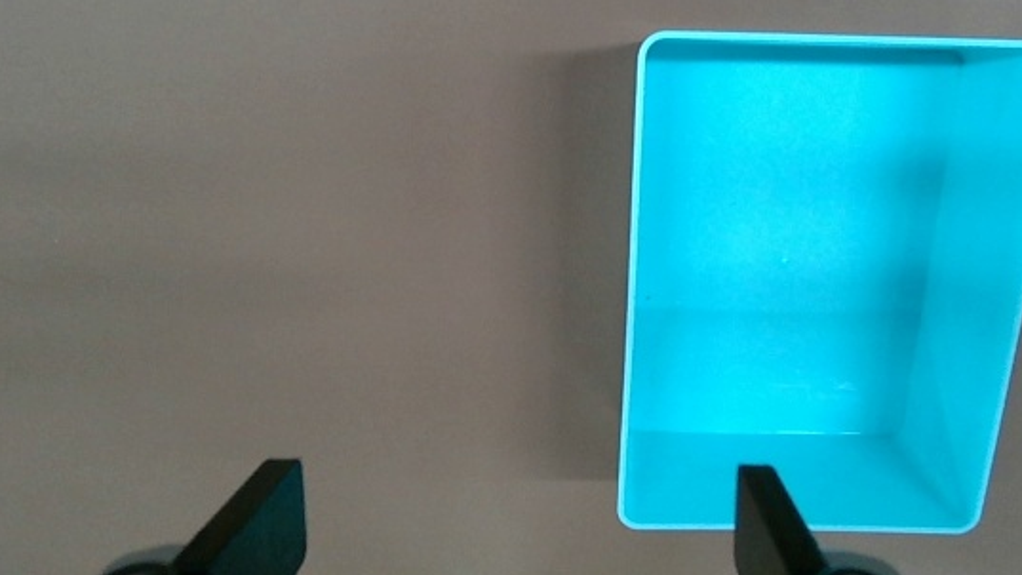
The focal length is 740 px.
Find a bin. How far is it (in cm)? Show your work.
Location: (969, 305)
Opposite edges: (833, 530), (856, 37)
Size in the image = √((856 − 833)² + (530 − 37)²) = 494 px
True size ≈ 32.6 cm
Depth = focal length × true size ÷ size in the image = 740 × 32.6 ÷ 494 = 48.8 cm
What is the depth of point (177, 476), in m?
0.587
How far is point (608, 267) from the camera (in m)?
0.537
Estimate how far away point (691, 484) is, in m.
0.518
